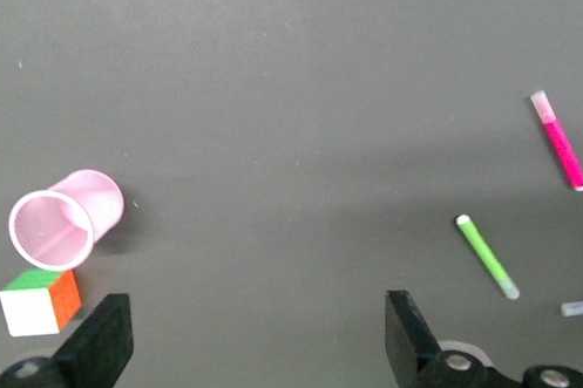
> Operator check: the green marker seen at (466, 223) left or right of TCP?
right
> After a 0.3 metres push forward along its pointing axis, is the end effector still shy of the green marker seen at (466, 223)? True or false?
true
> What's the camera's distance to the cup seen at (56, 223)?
0.521 metres
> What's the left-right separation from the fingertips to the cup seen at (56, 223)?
0.257 metres to the left
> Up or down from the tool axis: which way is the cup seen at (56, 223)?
down
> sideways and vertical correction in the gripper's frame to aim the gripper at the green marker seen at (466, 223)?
0.223 metres to the right, 0.057 metres down
